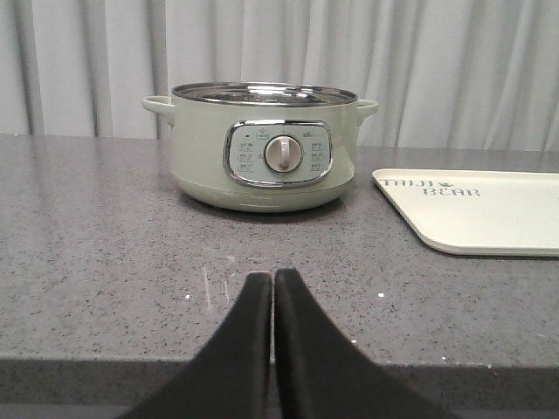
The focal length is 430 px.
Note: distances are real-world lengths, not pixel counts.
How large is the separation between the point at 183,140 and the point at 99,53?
1.557 ft

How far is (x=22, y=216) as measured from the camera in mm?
493

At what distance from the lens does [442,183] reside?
64.9cm

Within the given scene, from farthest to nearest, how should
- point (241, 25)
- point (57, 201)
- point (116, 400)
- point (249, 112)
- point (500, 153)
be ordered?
1. point (500, 153)
2. point (241, 25)
3. point (57, 201)
4. point (249, 112)
5. point (116, 400)

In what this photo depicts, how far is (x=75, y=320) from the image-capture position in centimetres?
31.9

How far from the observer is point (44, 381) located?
0.288 metres

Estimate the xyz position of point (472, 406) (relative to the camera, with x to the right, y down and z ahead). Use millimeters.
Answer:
(138, 148, 298)

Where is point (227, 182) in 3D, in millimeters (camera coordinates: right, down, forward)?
(-47, -9, 476)

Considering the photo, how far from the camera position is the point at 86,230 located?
0.463m

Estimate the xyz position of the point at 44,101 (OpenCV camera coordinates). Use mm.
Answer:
(-448, -175, 864)

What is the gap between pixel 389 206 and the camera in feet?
1.849

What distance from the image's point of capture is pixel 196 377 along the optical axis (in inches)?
2.73

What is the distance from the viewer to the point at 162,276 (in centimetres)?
38.1

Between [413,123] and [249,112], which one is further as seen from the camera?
[413,123]

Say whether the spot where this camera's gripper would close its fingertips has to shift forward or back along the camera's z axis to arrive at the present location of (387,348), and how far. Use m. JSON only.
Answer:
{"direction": "forward", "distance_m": 0.182}

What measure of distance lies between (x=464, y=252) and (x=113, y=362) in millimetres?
331

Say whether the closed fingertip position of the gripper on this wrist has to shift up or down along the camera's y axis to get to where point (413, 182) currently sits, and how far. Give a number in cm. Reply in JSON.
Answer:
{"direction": "up", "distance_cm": 4.1}

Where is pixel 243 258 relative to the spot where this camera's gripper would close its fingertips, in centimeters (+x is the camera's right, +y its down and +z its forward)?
(-2.6, 3.6, 29.5)

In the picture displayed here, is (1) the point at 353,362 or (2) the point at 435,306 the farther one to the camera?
(2) the point at 435,306

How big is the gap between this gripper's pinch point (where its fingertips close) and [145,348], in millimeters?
207

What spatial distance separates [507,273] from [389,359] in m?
0.184

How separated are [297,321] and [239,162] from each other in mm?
379

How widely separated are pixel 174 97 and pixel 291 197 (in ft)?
0.600

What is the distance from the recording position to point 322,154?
1.567 ft

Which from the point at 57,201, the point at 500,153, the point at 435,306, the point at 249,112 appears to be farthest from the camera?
the point at 500,153

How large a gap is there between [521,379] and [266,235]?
0.257 meters

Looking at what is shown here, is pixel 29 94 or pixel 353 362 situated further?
pixel 29 94
